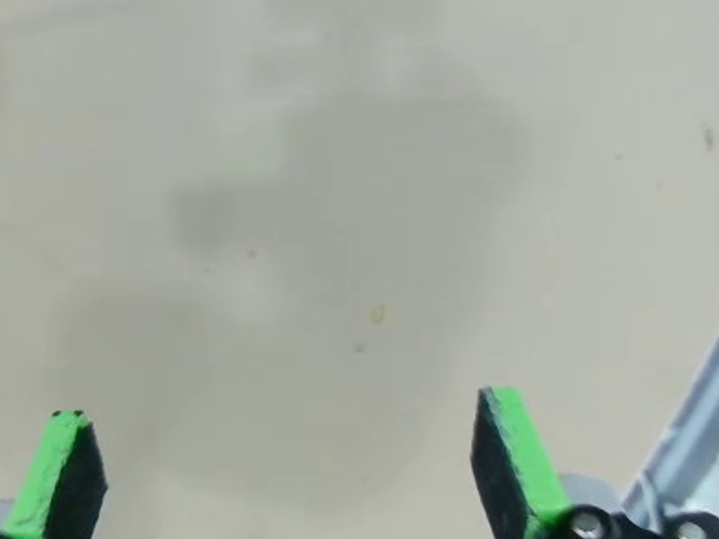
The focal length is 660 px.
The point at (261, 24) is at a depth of 31.9 cm.
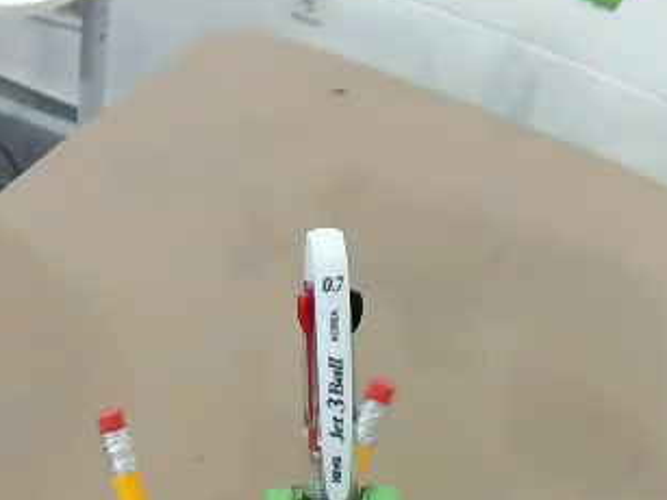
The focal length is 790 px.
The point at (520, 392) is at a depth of 43.7 cm.
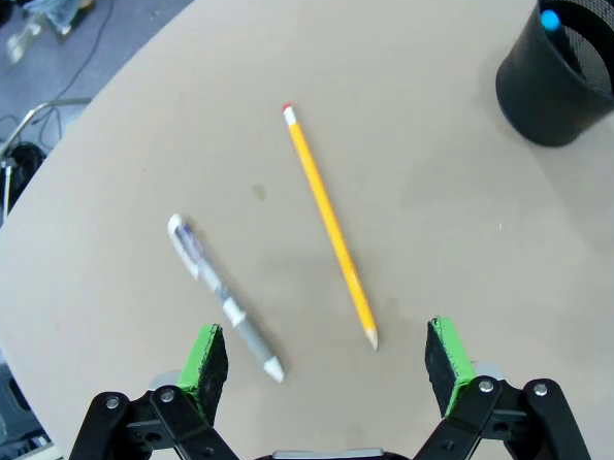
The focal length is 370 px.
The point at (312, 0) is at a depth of 26.8 cm.
